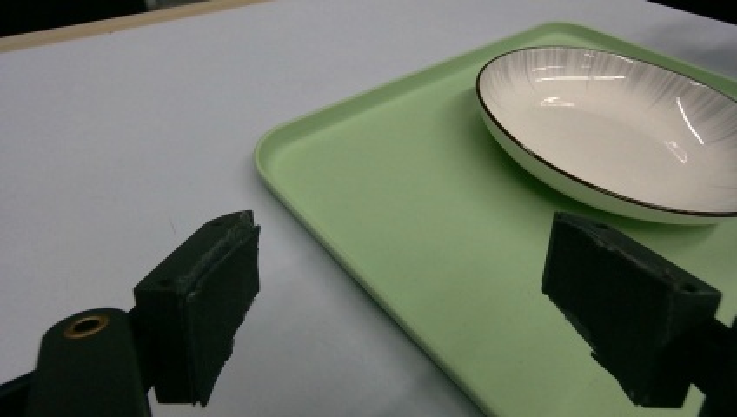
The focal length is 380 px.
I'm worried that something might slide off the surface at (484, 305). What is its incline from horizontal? 1°
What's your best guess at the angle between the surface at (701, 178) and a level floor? 1°
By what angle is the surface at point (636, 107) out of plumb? 62°
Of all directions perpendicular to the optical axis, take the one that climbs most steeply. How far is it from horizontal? 43°
